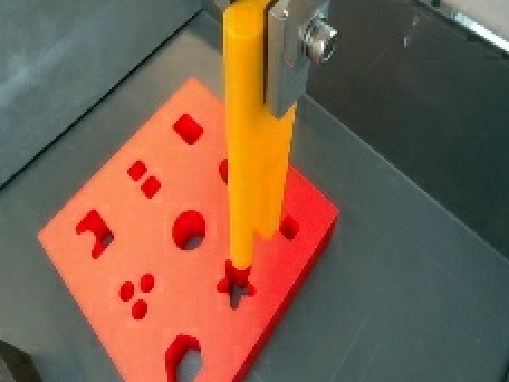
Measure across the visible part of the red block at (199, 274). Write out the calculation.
True size ~ 23.1 cm
Endpoints: (94, 174), (266, 337)
Size in the image = sqrt((266 - 94)**2 + (337 - 174)**2) = 237 px
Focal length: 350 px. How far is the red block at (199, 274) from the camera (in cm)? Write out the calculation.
Depth = focal length * true size / size in the image = 350 * 23.1 / 237 = 34.1 cm
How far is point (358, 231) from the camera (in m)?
0.407
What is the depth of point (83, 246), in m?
0.358
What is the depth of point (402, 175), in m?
0.438
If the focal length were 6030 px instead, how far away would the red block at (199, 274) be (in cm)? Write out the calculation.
Depth = focal length * true size / size in the image = 6030 * 23.1 / 237 = 587.7 cm
